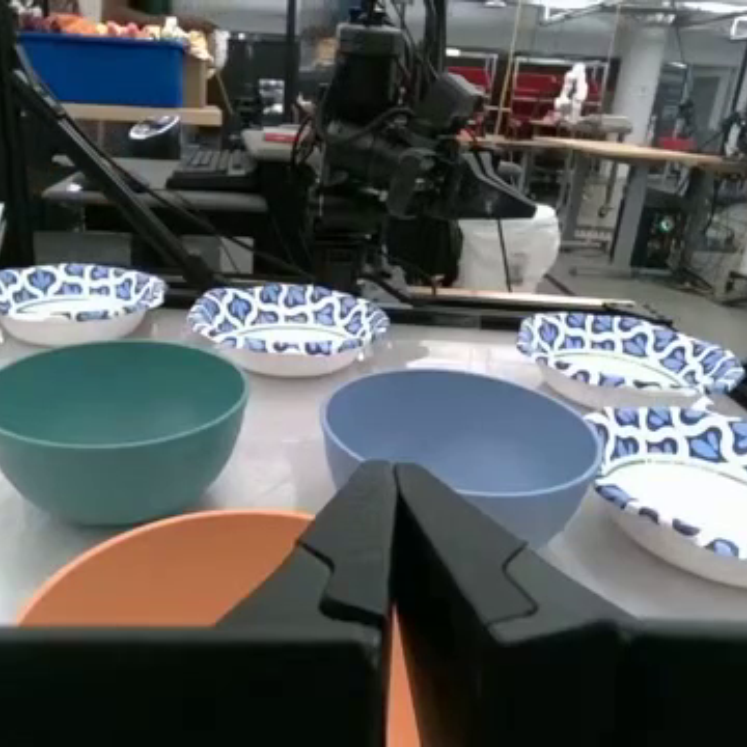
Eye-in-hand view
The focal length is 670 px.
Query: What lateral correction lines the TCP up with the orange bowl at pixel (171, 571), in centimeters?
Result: Left: 7.1 cm.
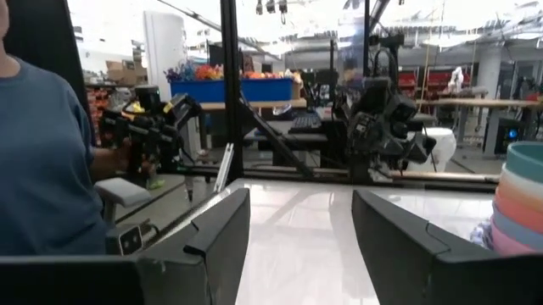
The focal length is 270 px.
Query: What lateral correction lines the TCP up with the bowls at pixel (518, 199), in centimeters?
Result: Right: 26.5 cm.
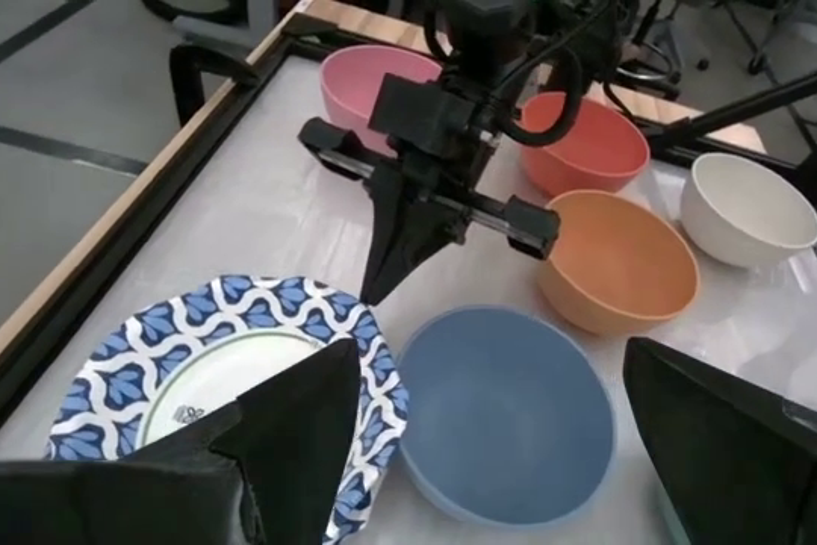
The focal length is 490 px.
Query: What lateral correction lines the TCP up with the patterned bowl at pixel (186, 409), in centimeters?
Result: Left: 17.7 cm.
